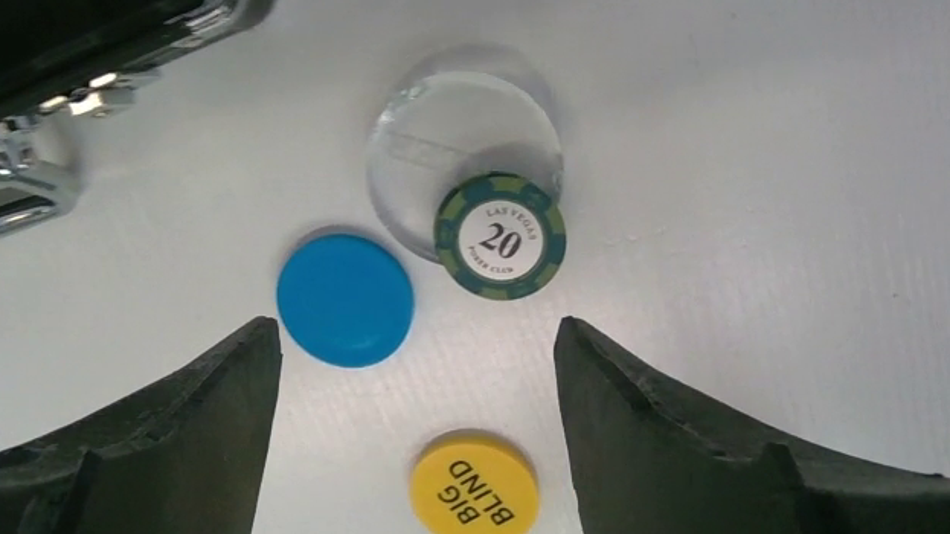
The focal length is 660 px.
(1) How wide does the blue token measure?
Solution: 5.0 cm
